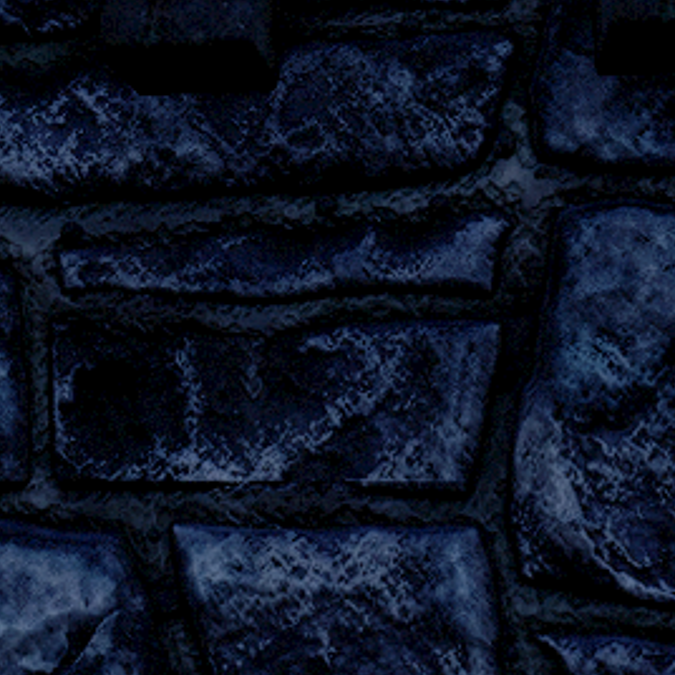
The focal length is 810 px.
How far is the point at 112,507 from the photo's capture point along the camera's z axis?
1.73m

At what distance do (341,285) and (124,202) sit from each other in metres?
0.51

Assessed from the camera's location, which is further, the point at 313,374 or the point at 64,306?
the point at 64,306

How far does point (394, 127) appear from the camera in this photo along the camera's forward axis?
1683 millimetres

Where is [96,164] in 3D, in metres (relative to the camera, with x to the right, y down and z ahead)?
(-0.52, -0.39, 1.81)

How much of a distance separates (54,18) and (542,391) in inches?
54.0

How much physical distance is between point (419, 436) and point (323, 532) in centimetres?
27

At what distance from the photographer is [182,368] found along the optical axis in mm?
1728

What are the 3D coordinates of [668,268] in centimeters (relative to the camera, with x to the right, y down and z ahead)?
(67, -14, 155)

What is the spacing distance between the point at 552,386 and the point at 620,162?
1.58ft

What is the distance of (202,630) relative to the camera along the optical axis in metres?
1.67

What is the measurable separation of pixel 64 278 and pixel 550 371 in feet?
3.44

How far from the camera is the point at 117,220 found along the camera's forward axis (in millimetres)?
1785

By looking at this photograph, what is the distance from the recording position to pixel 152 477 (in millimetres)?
1720

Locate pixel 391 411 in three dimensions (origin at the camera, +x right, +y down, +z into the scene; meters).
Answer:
(0.12, 0.14, 1.63)

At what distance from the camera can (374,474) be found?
1.63 metres

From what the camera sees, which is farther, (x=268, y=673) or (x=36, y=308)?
(x=36, y=308)

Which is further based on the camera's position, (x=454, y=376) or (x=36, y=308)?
(x=36, y=308)

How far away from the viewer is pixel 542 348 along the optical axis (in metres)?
1.59

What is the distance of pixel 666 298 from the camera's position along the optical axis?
1.55m

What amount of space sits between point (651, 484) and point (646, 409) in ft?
0.47
